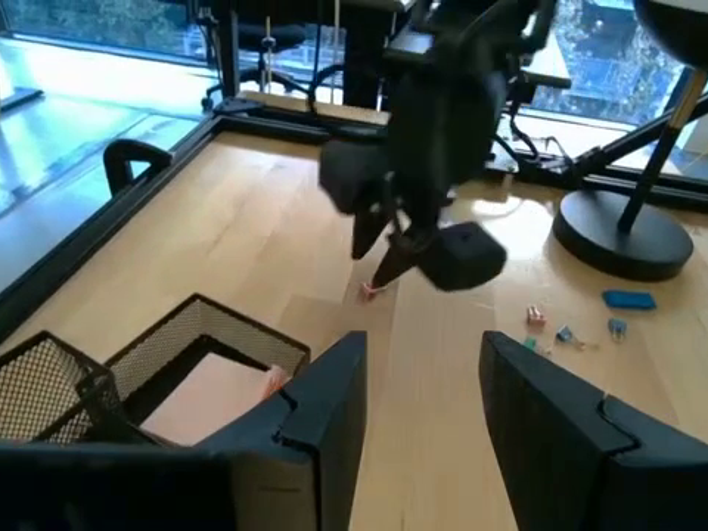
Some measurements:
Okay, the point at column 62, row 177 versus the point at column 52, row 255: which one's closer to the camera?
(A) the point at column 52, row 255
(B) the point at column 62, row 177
(A)
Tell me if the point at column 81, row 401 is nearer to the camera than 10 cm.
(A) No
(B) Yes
(A)
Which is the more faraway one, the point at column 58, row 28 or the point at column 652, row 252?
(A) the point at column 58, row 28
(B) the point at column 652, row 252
(A)
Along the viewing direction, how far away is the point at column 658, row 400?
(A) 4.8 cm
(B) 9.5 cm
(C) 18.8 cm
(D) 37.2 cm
(D)
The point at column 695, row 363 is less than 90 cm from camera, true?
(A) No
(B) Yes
(B)
